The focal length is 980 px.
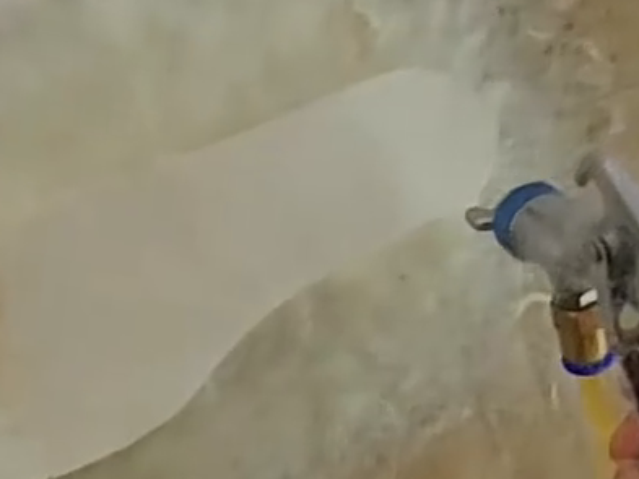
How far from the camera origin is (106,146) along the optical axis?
401 millimetres

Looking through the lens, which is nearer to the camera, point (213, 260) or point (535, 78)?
point (213, 260)

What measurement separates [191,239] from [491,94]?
15.7 centimetres

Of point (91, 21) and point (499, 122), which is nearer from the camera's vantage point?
point (91, 21)

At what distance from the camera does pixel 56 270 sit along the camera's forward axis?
378mm

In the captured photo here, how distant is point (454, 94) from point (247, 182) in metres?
0.105

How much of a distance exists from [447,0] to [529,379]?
173mm

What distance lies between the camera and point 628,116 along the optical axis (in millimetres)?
493

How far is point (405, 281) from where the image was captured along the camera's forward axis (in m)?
0.437

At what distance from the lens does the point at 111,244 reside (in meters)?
0.390

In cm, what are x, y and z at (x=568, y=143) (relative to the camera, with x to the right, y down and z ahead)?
(11.2, -4.3, 46.8)

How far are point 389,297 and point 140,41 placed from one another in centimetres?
15.3

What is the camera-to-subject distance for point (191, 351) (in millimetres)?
390

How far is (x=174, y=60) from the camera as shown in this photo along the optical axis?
0.415m

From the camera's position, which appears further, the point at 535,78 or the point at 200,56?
the point at 535,78

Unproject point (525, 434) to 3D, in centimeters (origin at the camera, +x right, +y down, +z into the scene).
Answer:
(9.0, 8.6, 44.6)

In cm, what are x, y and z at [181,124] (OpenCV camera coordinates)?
(-5.8, -4.9, 41.1)

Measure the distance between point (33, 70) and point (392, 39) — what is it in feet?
0.521

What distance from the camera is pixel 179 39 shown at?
0.416 m

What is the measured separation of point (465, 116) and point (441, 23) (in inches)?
1.73

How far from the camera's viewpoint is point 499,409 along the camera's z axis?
1.453 ft
